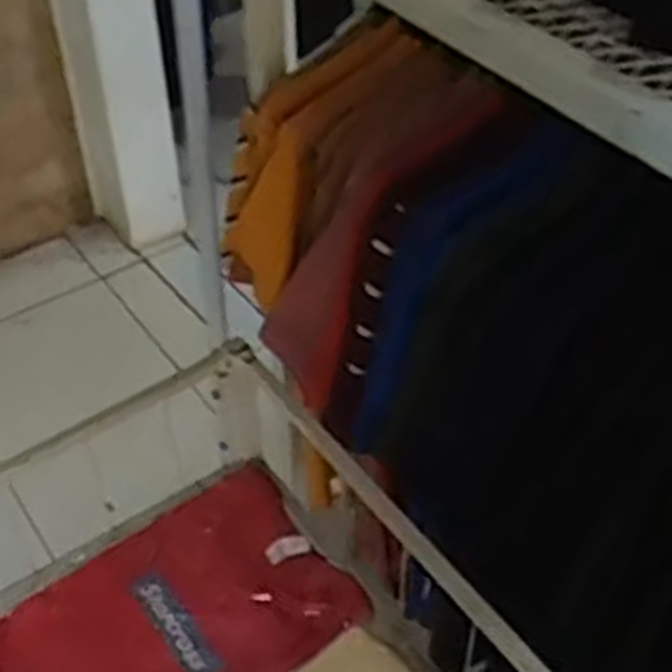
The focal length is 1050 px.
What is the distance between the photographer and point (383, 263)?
104.5cm

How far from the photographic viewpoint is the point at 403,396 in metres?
1.08

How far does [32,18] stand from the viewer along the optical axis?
1985 mm

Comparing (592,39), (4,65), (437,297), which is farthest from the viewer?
(4,65)

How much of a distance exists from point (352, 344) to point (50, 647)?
450mm

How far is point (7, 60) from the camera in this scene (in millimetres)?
2010

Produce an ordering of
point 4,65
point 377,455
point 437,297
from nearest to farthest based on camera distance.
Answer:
point 437,297
point 377,455
point 4,65

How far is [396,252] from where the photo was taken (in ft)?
3.40

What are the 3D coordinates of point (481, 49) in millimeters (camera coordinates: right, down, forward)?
(115, -228, 839)

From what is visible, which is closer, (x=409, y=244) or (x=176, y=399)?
(x=409, y=244)

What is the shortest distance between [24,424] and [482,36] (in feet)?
4.81

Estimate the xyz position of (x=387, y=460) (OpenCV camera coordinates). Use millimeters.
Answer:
(54, 132, 1120)

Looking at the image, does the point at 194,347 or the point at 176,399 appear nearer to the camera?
the point at 176,399

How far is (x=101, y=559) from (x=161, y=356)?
983 mm

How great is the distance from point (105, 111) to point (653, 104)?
1.57 meters

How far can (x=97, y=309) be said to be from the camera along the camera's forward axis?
219.9 centimetres

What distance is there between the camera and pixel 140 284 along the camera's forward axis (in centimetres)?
223.3

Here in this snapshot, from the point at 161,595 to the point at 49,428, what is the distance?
98.1 cm

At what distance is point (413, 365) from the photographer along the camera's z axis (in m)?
1.06

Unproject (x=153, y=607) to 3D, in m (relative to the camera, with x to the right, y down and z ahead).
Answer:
(-0.195, 0.289, 1.106)

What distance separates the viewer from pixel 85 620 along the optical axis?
110.8 cm

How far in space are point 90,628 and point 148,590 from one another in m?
0.07

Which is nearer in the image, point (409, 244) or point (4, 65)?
point (409, 244)
